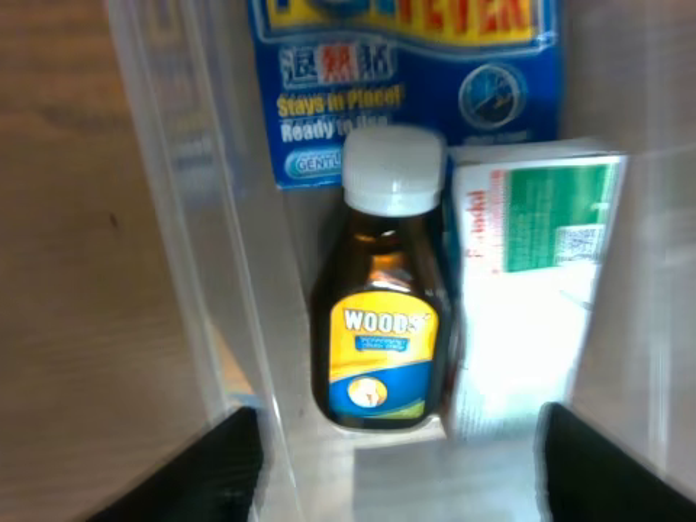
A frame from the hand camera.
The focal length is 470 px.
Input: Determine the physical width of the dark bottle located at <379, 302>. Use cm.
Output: Roughly 4.0 cm.
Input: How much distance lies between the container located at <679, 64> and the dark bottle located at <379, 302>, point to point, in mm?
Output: Roughly 162 mm in a straight line.
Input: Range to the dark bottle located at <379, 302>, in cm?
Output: I'd estimate 15.5 cm.
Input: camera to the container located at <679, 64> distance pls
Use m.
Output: The camera is 0.195 m from the container located at <679, 64>.
